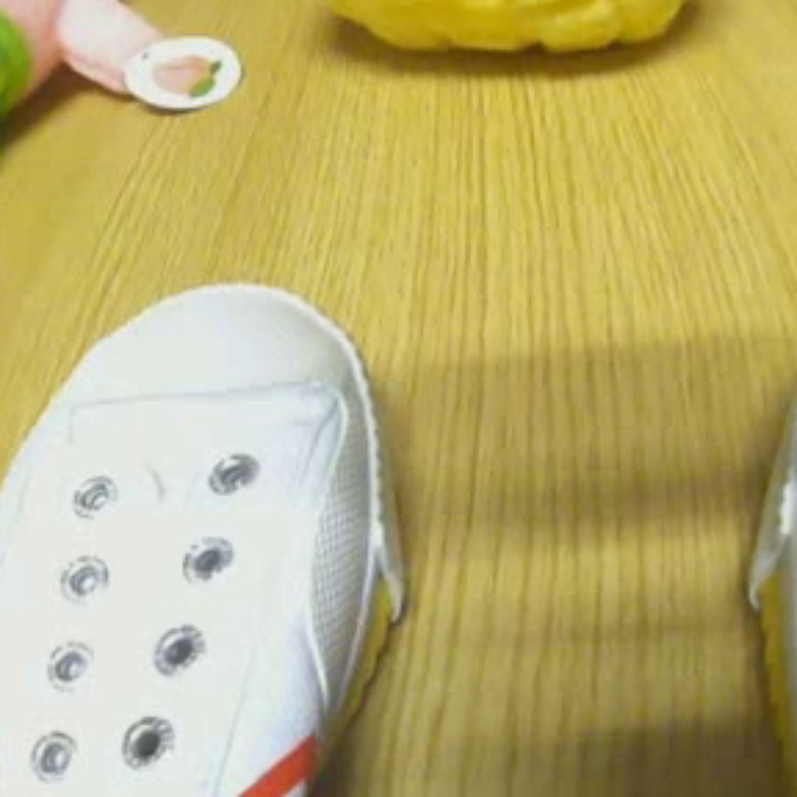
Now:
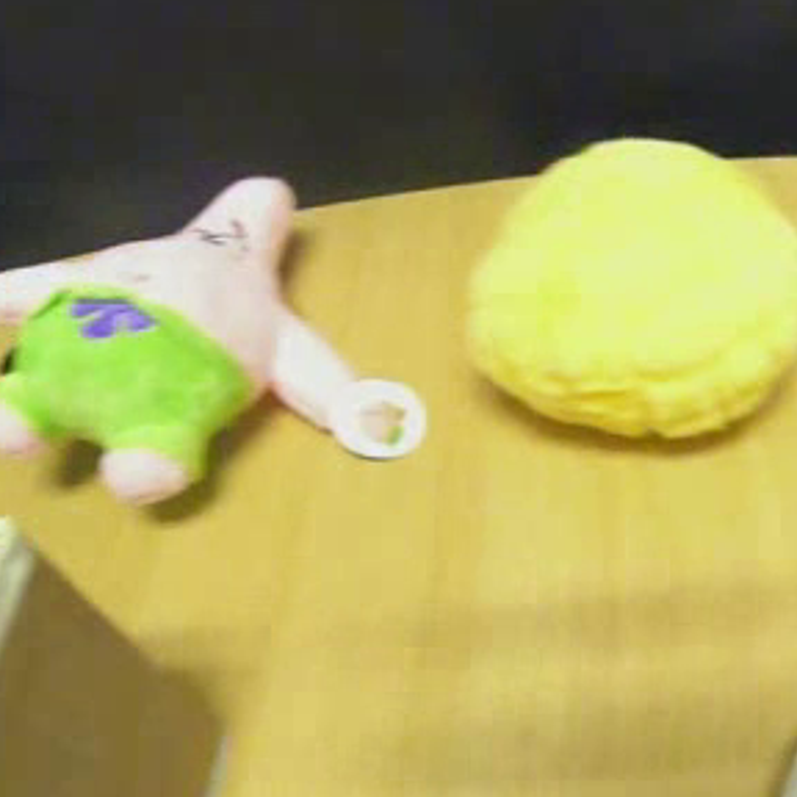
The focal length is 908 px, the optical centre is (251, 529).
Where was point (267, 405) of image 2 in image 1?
[56, 81]
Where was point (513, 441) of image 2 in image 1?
[352, 77]
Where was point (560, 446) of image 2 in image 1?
[412, 77]
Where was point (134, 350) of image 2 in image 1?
out of view
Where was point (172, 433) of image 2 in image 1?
out of view
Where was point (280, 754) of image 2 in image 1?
out of view
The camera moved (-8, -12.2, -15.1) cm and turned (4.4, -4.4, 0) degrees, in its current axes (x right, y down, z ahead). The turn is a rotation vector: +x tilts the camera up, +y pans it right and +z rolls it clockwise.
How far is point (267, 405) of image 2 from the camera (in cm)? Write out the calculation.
In image 1: (56, 81)
Lens distortion: too large to triangulate
Depth ≈ 58.7 cm
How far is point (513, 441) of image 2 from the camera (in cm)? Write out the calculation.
In image 1: (352, 77)
Lens distortion: too large to triangulate
Depth ≈ 48.8 cm
